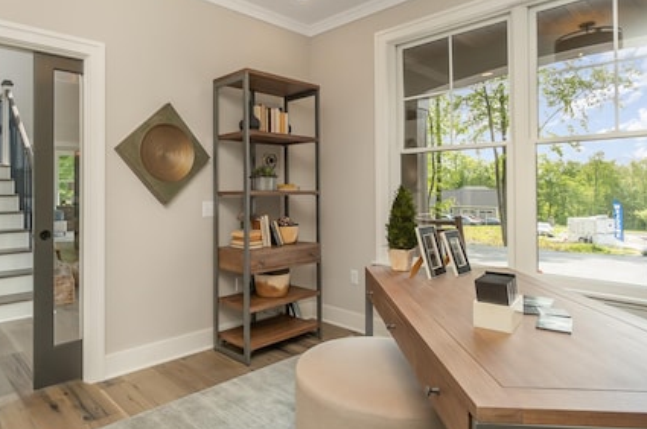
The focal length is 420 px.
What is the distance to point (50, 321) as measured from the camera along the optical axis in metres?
2.42

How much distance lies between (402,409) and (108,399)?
1.78m

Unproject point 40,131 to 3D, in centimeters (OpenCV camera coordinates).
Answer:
(-171, -50, 230)

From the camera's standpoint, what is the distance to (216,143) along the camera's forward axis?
10.3ft

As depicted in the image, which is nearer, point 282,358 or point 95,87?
point 95,87

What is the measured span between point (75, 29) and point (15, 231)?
8.64 feet

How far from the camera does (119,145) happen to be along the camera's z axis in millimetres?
2585

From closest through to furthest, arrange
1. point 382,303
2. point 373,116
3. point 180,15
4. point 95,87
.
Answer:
point 382,303, point 95,87, point 180,15, point 373,116

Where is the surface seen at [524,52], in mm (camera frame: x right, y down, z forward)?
(1278, -1057, 2796)

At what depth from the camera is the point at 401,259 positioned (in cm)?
240

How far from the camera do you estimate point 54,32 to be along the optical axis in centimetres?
224

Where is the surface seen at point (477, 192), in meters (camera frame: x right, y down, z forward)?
(1.08, -0.17, 3.14)

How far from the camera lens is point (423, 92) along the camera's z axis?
133 inches

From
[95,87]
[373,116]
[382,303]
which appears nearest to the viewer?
[382,303]

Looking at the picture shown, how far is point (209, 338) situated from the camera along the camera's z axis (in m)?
3.21

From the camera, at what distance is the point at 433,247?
7.21ft

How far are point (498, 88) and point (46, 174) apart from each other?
9.92ft

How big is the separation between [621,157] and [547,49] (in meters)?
0.80

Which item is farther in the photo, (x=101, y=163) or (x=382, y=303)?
(x=101, y=163)

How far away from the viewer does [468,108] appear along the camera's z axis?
314 cm

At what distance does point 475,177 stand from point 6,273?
4.22 m

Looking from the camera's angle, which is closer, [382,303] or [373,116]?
[382,303]

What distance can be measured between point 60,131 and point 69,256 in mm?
784
